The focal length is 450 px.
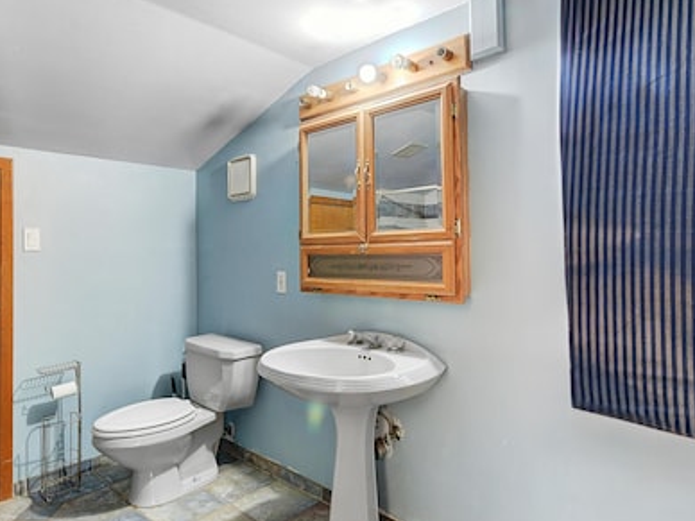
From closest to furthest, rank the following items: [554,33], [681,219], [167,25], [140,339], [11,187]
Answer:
[681,219] < [554,33] < [167,25] < [11,187] < [140,339]

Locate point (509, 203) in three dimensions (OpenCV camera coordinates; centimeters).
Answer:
(54, -19, 154)

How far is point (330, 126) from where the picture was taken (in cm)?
201

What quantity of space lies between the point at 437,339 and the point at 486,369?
21 cm

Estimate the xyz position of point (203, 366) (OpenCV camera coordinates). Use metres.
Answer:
(-0.77, 0.56, 2.35)

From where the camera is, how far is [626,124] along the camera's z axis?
123 cm

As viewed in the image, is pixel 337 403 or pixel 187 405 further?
pixel 187 405

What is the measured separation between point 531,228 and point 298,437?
1504 millimetres

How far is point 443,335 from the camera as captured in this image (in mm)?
1719

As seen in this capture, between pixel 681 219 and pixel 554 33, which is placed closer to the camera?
pixel 681 219

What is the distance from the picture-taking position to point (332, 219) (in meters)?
2.01

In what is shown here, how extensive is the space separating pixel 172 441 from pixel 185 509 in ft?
1.07

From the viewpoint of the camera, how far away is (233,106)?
231 centimetres

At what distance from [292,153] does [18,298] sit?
5.00 feet

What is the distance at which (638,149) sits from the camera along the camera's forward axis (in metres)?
1.21

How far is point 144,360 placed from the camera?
8.52 ft

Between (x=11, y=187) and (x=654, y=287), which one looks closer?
(x=654, y=287)

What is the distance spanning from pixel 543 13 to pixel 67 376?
2672mm

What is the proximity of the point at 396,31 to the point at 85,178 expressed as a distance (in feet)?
5.82

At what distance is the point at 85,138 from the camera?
2218mm

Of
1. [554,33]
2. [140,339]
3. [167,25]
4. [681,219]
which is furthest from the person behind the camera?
[140,339]

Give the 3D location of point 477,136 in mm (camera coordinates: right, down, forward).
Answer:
(457, -441, 1621)

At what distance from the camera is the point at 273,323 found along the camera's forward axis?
2.35m
